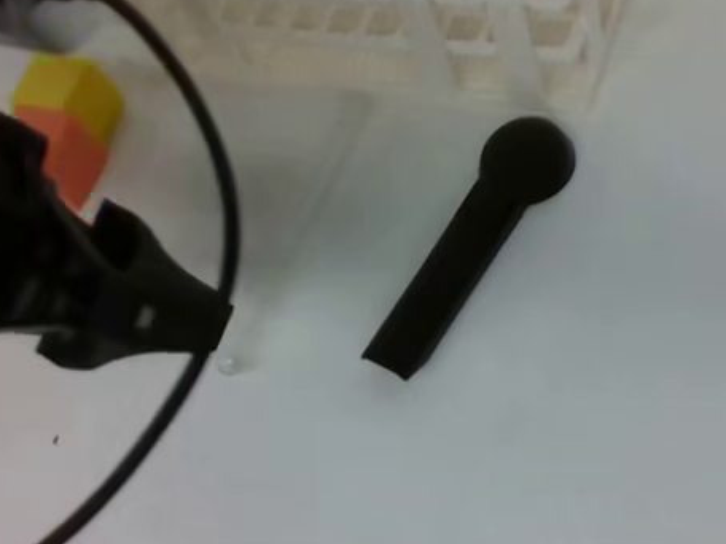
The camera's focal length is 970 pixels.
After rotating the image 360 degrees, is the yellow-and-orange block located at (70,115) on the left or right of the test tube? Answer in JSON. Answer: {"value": "left"}
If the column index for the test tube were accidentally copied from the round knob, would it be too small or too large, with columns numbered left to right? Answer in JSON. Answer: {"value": "too large"}
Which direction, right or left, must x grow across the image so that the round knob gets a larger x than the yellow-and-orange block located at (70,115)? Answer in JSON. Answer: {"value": "right"}
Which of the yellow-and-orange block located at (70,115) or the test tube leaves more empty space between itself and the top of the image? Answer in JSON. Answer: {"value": "the test tube"}
